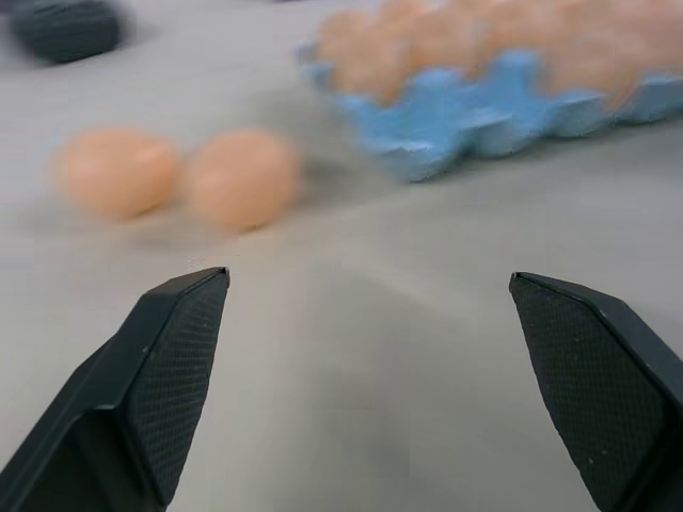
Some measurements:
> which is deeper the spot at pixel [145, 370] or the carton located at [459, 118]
The carton located at [459, 118].
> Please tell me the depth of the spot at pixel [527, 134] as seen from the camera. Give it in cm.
Approximately 20.4 centimetres.
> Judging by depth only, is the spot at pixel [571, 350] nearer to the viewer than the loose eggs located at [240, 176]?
Yep.
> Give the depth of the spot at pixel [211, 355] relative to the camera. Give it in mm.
Approximately 89 millimetres.
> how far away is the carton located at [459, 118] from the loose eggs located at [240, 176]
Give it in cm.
Approximately 10.9 centimetres.
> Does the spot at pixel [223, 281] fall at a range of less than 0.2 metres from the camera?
Yep.
